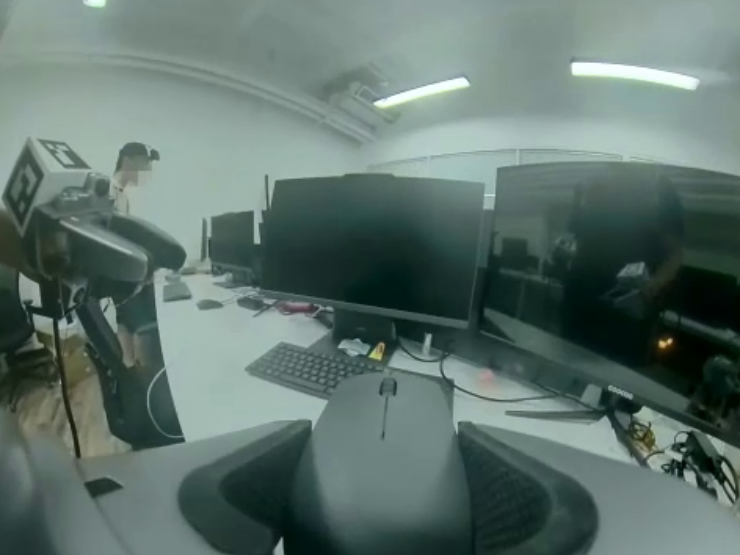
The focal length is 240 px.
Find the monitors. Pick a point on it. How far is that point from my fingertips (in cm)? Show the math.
Where the fingertips would meet: pixel (369, 417), depth ≈ 10.7 cm
Monitors: pixel (370, 248), depth ≈ 53.1 cm
Ahead = object depth - fingertip depth = 53.1 - 10.7 = 42.4 cm
Right of the fingertips ≈ -2.4 cm
Down from the fingertips ≈ -18.7 cm
Total distance = sqrt(ahead^2 + right^2 + down^2) = sqrt(42.4^2 + (-2.4)^2 + (-18.7)^2) = 46.4 cm
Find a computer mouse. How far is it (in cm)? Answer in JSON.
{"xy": [380, 489], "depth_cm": 7.3}
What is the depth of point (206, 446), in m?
0.063
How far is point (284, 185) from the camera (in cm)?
57.3
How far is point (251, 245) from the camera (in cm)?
114.2
